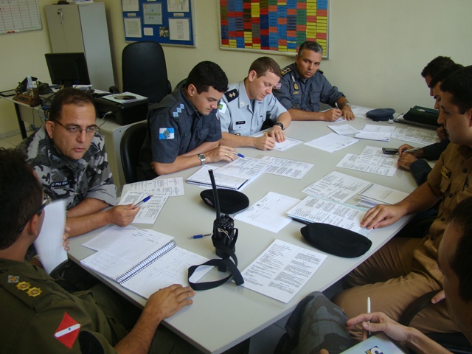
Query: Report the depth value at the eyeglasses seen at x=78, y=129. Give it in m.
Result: About 1.96 m
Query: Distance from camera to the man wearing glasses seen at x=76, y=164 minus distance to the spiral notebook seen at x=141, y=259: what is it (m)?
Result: About 0.29 m
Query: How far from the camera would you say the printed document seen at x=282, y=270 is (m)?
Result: About 1.66 m
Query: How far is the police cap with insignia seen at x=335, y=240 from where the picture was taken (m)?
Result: About 1.77 m
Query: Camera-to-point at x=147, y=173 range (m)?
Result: About 2.46 m
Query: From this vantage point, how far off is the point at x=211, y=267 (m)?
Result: About 1.69 m
